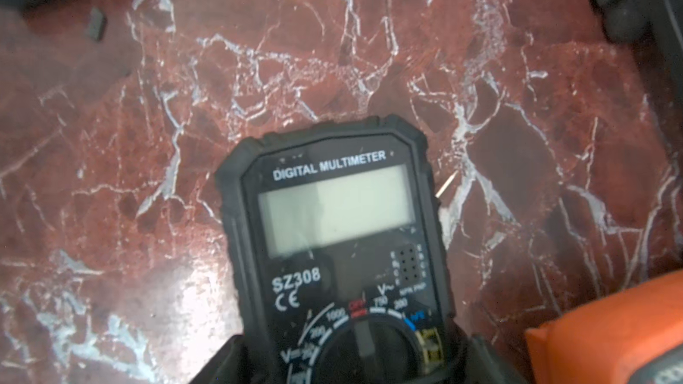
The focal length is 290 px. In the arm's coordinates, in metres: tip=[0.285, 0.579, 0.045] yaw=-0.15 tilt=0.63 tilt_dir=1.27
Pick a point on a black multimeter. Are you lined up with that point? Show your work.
Black multimeter: at (331, 206)
Going straight down, the gripper lands at: (355, 349)
Gap right in the picture ≈ -0.009 m
Gap up in the picture ≈ 0.042 m
Picture right, in the arm's axes = (cos(yaw), sin(yaw)) = (cos(-0.15), sin(-0.15)) = (0.989, -0.149)
Picture up, in the arm's axes = (-sin(yaw), cos(yaw)) = (0.149, 0.989)
Move = gap right * picture right + gap up * picture up = -0.009 * (0.989, -0.149) + 0.042 * (0.149, 0.989) = (-0.003, 0.043) m
New position = tip + move = (0.285, 0.579) + (-0.003, 0.043) = (0.282, 0.622) m
Distance to move = sqrt((-0.003)^2 + 0.043^2) = 0.043 m
Lined up (within 0.02 m)? 0.043 >= 0.02, so no
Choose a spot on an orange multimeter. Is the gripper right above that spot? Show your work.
Orange multimeter: at (655, 364)
Going straight down, the gripper lands at: (355, 349)
Gap right in the picture ≈ 0.084 m
Gap up in the picture ≈ 0.002 m
Picture right, in the arm's axes = (cos(yaw), sin(yaw)) = (cos(-0.15), sin(-0.15)) = (0.989, -0.149)
Picture up, in the arm's axes = (-sin(yaw), cos(yaw)) = (0.149, 0.989)
Move = gap right * picture right + gap up * picture up = 0.084 * (0.989, -0.149) + 0.002 * (0.149, 0.989) = (0.083, -0.011) m
New position = tip + move = (0.285, 0.579) + (0.083, -0.011) = (0.368, 0.568) m
Distance to move = sqrt(0.083^2 + (-0.011)^2) = 0.084 m
Lined up (within 0.02 m)? 0.084 >= 0.02, so no
